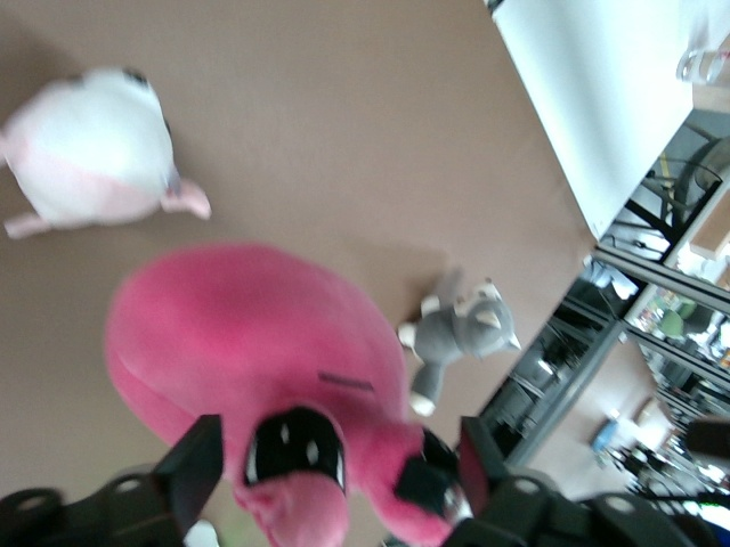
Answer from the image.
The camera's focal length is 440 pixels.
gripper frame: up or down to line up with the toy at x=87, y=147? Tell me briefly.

It's up in the gripper's frame.

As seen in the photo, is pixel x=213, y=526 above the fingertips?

No.

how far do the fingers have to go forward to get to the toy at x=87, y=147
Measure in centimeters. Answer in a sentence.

In the gripper's forward direction, the gap from the tips to the toy at x=87, y=147 measures 13.8 cm.

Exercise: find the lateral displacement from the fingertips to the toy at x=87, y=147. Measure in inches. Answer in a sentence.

The left-right offset of the toy at x=87, y=147 with respect to the end effector is 6.9 in left.

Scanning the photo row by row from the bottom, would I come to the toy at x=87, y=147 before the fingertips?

No.

